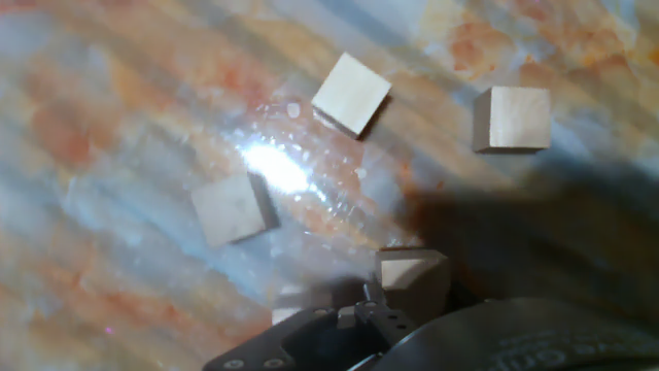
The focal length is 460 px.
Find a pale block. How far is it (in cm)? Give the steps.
Position in the image: (230, 214)
Opposite edges: (218, 181), (238, 239)
Size in the image = √((238 − 218)² + (239 − 181)²) = 61 px
Real size ≈ 3.0 cm
Depth = focal length × real size ÷ size in the image = 460 × 3.0 ÷ 61 = 22.6 cm
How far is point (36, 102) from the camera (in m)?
0.260
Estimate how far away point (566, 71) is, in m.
0.261
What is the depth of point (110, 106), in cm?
26.0
